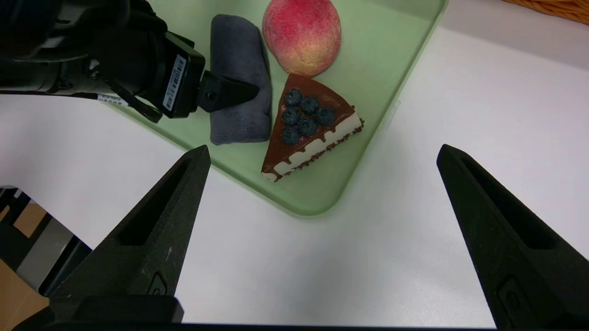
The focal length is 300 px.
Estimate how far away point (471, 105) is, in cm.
26.3
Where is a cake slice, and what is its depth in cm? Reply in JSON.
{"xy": [318, 120], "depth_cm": 23.8}
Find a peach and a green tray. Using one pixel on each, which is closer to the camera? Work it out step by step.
Peach: pixel (301, 25), depth ≈ 24.0 cm
Green tray: pixel (387, 25), depth ≈ 29.4 cm
Depths: 24.0 < 29.4
Closer to the camera: peach
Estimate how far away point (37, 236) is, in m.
0.460
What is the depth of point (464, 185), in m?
0.094
